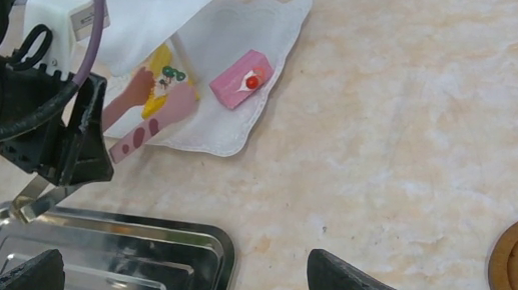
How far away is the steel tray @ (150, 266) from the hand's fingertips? 0.292 m
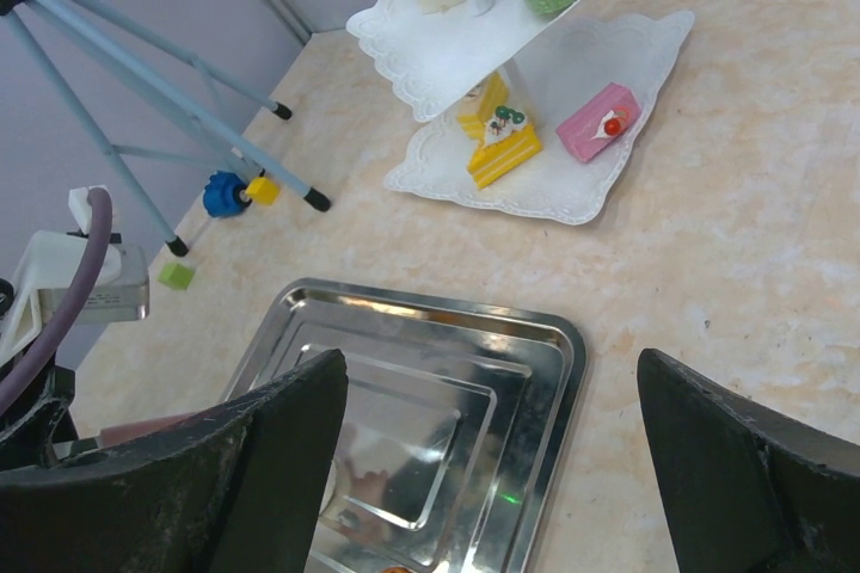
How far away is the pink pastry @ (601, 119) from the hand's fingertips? 0.338 m
